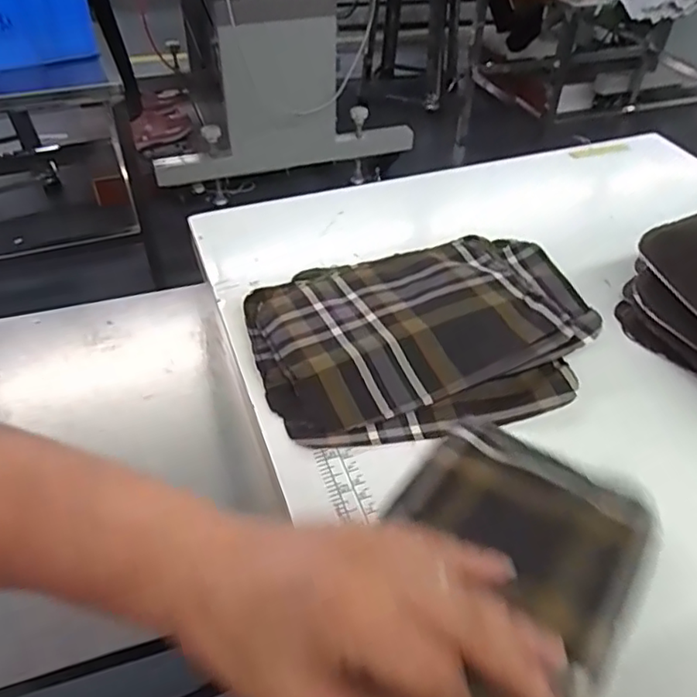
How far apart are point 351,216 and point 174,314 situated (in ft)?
1.233

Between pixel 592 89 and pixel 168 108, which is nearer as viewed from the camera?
pixel 168 108

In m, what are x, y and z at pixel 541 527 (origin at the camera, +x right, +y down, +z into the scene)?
(0.102, 0.094, 0.322)

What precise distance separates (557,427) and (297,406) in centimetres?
16.6

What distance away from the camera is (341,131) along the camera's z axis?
6.629ft

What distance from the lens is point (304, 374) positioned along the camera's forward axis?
0.399 m

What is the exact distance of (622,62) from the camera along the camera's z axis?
2483 mm

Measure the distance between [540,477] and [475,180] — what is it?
389 millimetres

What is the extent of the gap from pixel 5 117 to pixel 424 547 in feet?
8.079

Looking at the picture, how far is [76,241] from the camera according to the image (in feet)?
4.432

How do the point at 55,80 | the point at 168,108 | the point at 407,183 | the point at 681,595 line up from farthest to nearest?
the point at 168,108 → the point at 55,80 → the point at 407,183 → the point at 681,595

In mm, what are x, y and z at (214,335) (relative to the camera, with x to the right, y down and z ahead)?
(-183, -17, 833)

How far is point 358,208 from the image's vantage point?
0.619 metres

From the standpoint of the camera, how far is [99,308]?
89.1 cm

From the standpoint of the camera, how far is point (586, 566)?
0.975 ft

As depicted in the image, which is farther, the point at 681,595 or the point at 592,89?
the point at 592,89

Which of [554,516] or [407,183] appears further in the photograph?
[407,183]

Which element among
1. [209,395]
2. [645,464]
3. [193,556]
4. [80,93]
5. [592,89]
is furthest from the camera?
[592,89]

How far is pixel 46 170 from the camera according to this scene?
78.61 inches

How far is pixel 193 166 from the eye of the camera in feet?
6.300

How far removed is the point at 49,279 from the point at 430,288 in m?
1.660

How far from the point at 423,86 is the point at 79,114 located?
1.432m

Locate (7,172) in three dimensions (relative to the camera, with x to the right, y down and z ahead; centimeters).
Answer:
(-111.2, -57.4, 199.3)
